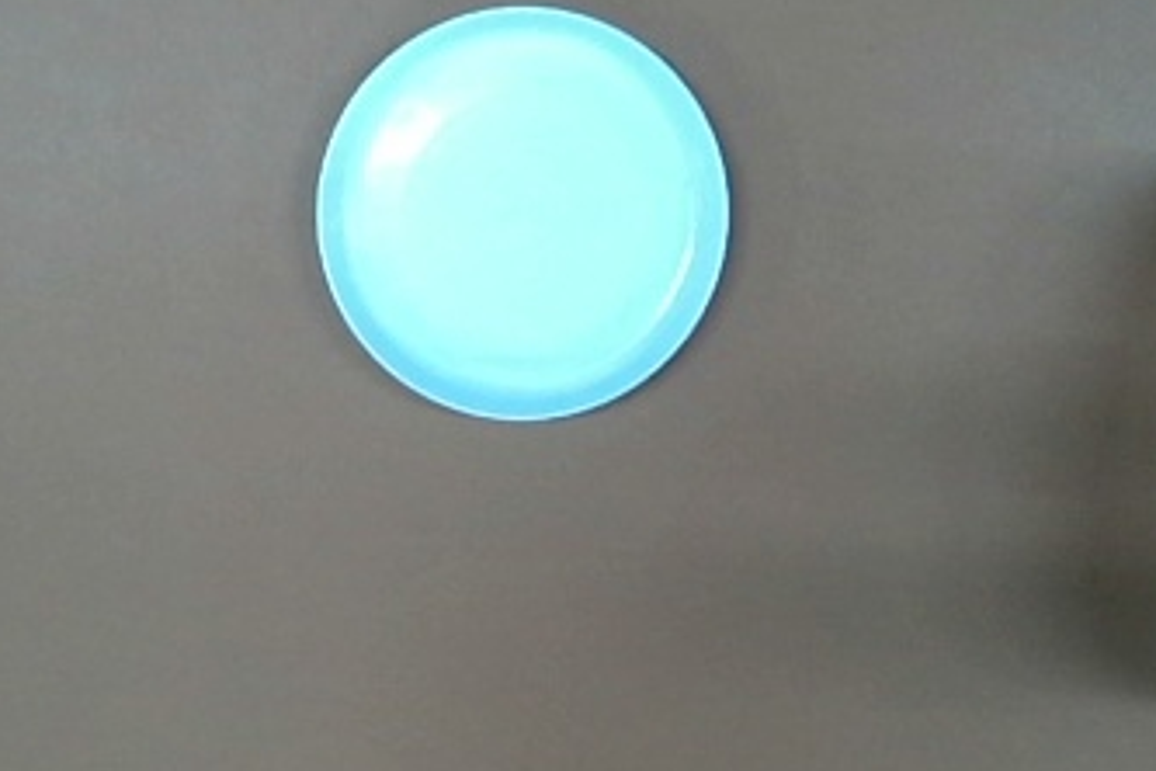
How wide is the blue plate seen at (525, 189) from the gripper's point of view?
18.5 cm

